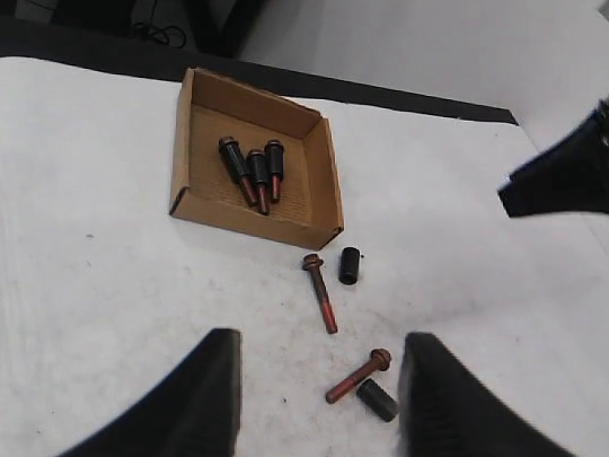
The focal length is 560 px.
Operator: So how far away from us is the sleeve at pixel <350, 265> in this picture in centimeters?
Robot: 52.3 centimeters
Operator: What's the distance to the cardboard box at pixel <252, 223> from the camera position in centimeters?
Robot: 49.0 centimeters
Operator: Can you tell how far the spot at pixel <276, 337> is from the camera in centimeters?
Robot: 45.7 centimeters
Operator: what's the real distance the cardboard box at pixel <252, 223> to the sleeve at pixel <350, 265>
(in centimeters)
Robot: 10.3 centimeters
